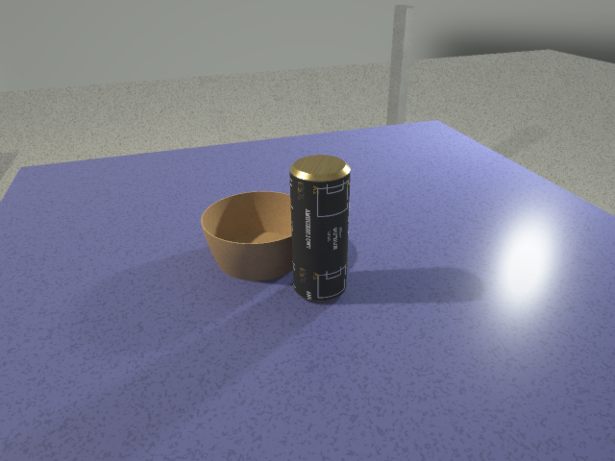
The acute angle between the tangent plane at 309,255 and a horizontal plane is 90 deg.
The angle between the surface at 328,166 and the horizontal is 0 deg.
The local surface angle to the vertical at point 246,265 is 14 deg.
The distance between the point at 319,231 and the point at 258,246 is 7.4 cm.
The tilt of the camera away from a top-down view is 60 deg.
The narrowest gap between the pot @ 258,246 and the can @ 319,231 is 0.5 cm.
